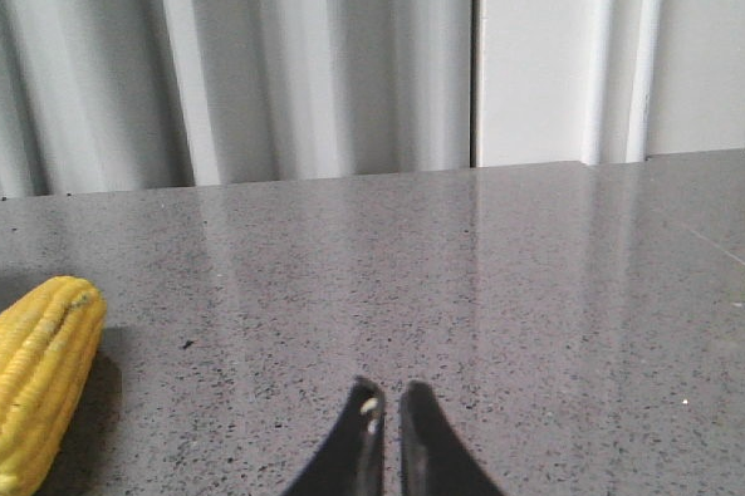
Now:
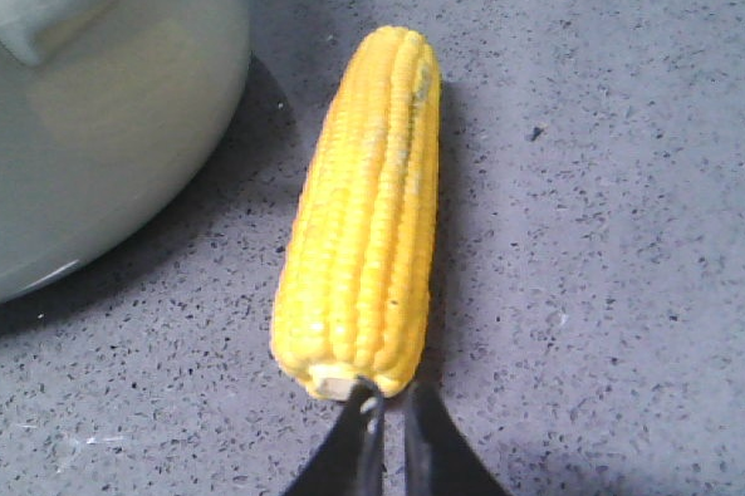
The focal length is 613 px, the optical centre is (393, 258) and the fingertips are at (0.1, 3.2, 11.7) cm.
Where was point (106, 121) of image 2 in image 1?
out of view
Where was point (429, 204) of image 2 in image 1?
[71, 363]
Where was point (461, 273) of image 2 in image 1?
[108, 433]
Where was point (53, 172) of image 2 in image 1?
out of view
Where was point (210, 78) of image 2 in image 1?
out of view
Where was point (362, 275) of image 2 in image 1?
out of view
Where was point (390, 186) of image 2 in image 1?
[32, 342]
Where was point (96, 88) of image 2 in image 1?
out of view
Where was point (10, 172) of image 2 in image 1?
out of view
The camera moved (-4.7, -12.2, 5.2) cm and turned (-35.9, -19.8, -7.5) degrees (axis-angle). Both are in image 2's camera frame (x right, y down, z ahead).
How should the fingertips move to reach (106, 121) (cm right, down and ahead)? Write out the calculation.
Match in image 1: out of view, so can't triangulate
Estimated depth ≈ 20.8 cm
Right of the camera = (x - centre x) * depth / focal length = (106 - 393) * 20.8 / 613 = -9.7 cm
Down from the camera = (y - centre y) * depth / focal length = (121 - 258) * 20.8 / 613 = -4.6 cm
From the fingertips = (right, down, depth) - fingertips = (-9.7, -4.6, 20.8) - (0.1, 3.2, 11.7) = (-9.8, -7.8, 9.1) cm
Between the fingers? no
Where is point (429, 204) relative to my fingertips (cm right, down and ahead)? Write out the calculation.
Match in image 1: (71, 363)
Lens distortion: small
With the camera's turn undone = (71, 363) rotated by (35.9, 19.8, 7.5) degrees = (308, -67)
Disparity in y = -67 - 204 = -271 px
Pixels from centre = -67 - 258 = -325 px
Depth = (focal length * move down - pixels from centre * move ahead) / disparity = (613 * (-12.2) - (-325) * 5.2) / (-271) = (-7478.6 - (-1690)) / (-271) = -5788.6 / (-271) = 21.4 cm
Right of the camera = (x - centre x) * depth / focal length = (429 - 393) * 21.4 / 613 = 1.3 cm
Down from the camera = (y - centre y) * depth / focal length = (204 - 258) * 21.4 / 613 = -1.9 cm
From the fingertips = (right, down, depth) - fingertips = (1.3, -1.9, 21.4) - (0.1, 3.2, 11.7) = (1.2, -5.1, 9.7) cm
Between the fingers? no
